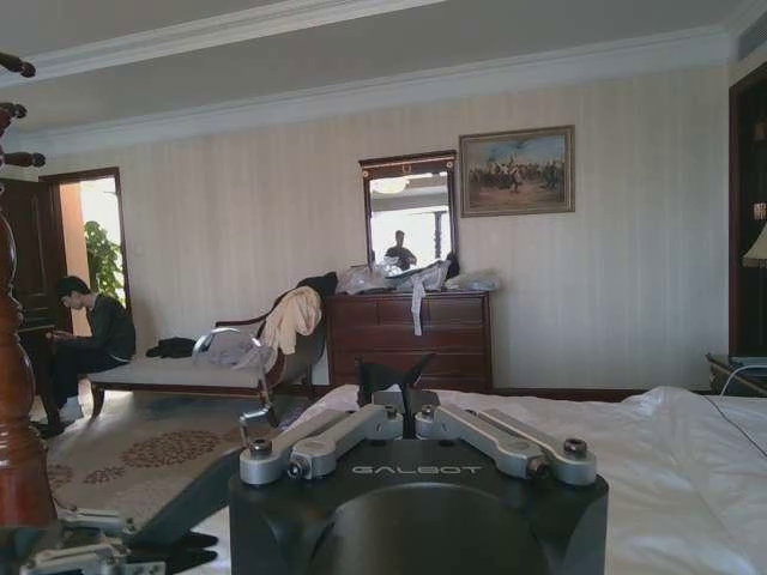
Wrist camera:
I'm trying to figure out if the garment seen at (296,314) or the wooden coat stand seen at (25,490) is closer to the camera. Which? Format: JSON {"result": "wooden coat stand"}
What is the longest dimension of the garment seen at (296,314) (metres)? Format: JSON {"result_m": 0.48}
